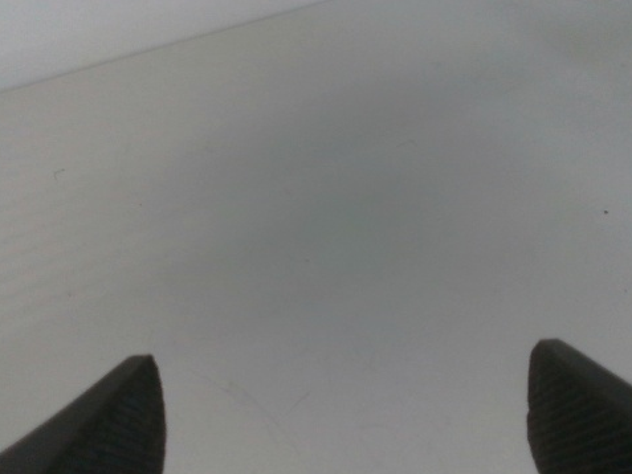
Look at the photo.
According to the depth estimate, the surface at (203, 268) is 42.3 cm from the camera.
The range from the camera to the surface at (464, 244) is 42.6 cm.
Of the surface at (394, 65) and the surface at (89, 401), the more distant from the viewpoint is the surface at (394, 65).
